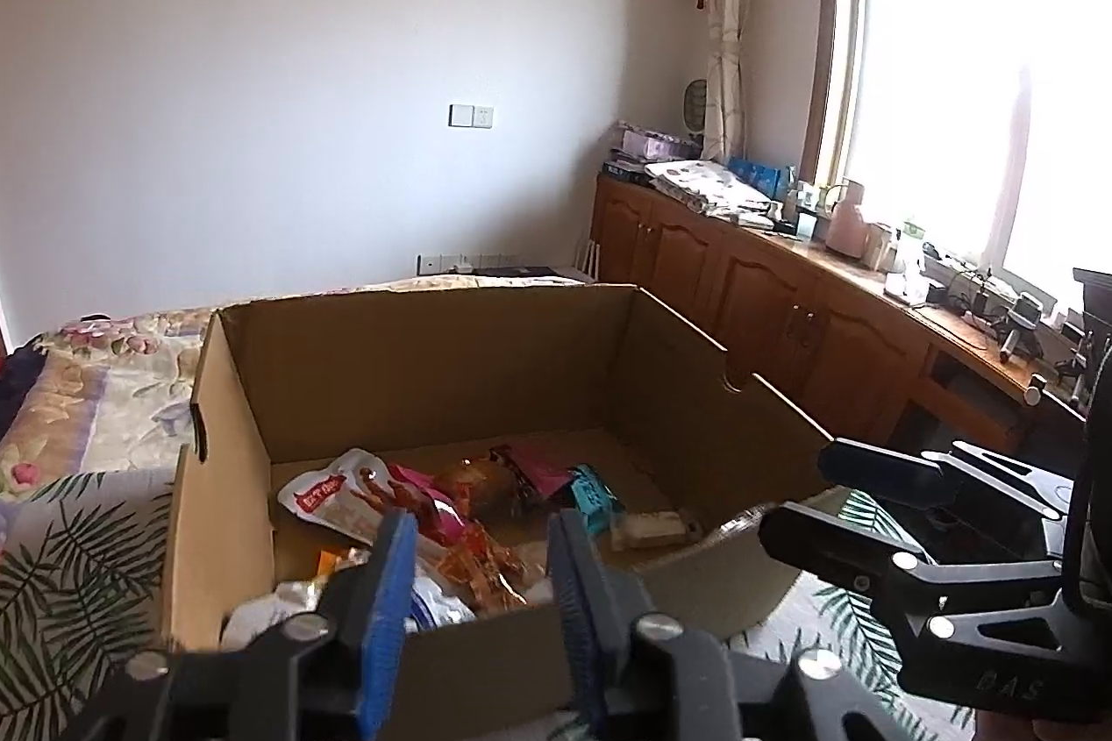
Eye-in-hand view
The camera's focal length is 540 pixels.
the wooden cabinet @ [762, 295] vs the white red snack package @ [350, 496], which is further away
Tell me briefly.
My answer is the wooden cabinet.
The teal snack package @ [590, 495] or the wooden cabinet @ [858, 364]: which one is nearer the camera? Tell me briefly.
Pretty sure it's the teal snack package.
